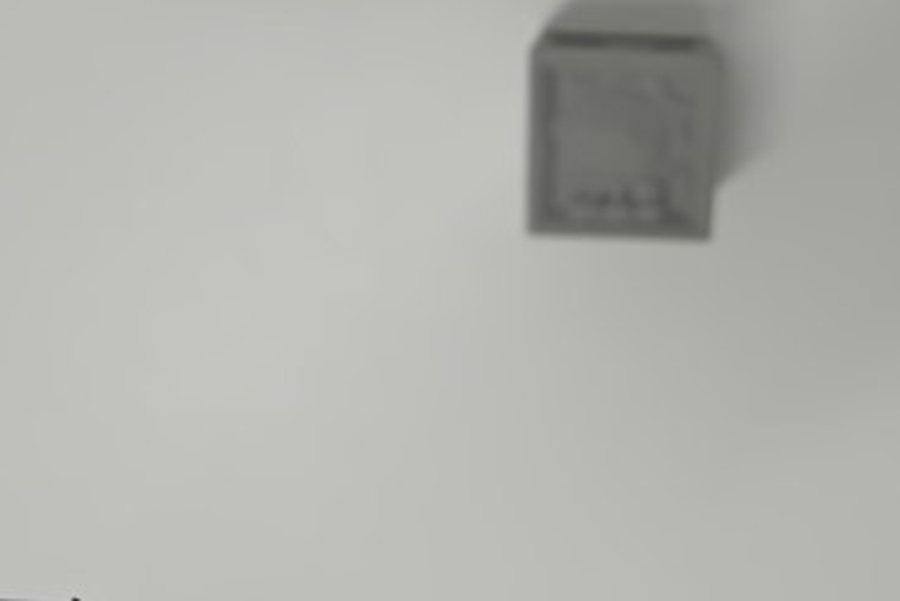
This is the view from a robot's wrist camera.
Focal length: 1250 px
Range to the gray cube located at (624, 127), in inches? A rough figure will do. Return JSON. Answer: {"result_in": 14}
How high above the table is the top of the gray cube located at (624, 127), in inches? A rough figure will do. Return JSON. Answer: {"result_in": 2}
